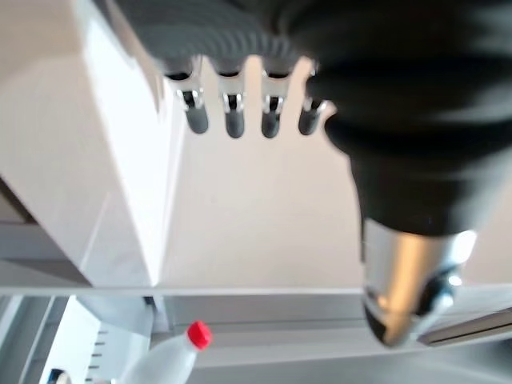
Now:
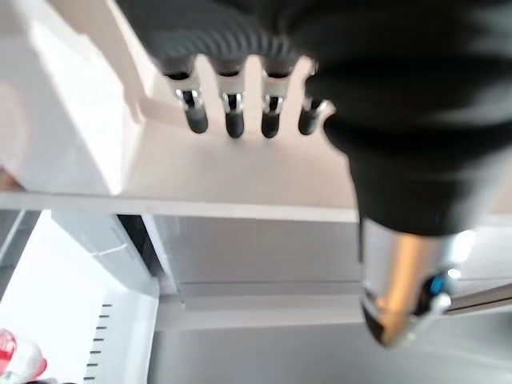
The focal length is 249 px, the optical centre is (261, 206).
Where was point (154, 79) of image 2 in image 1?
[174, 183]
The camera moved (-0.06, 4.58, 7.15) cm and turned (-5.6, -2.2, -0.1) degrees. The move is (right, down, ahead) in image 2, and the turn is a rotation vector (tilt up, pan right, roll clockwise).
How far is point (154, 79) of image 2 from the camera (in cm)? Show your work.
In image 1: (174, 183)
Lens distortion: small
Without the rotation = (174, 183) rotated by (5.6, 2.2, 0.1) degrees = (184, 158)
Disparity in y = 158 − 79 = 79 px
Pixels from centre = 158 − 206 = -48 px
Depth = (focal length × move down − pixels from centre × move ahead) ÷ disparity = (249 × 4.58 − (-48) × 7.15) ÷ 79 = (1140.42 − (-343.2)) ÷ 79 = 1483.62 ÷ 79 = 18.8 cm
